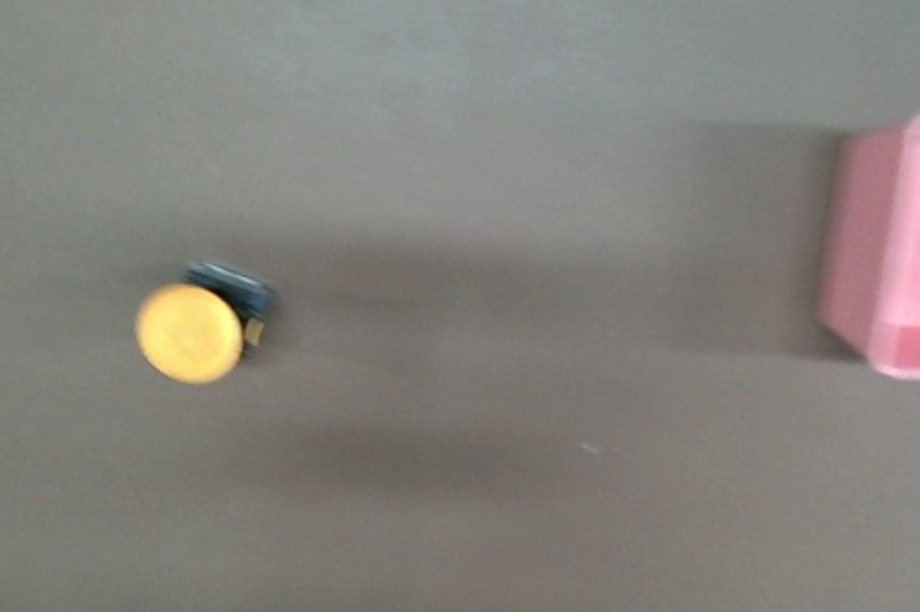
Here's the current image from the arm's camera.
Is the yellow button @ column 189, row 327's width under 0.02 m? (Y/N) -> N
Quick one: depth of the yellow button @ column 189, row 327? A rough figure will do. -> 34 cm
